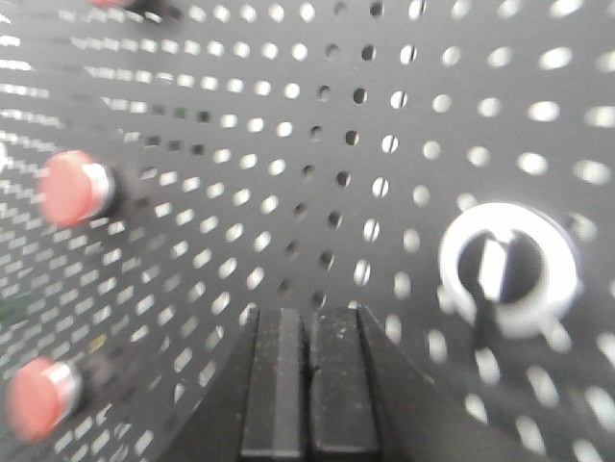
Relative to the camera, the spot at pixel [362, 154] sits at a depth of 17 cm.
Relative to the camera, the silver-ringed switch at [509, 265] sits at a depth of 14 cm.
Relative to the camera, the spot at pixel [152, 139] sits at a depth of 24 cm.
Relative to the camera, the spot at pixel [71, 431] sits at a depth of 27 cm.
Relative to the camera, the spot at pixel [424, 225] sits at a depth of 16 cm.
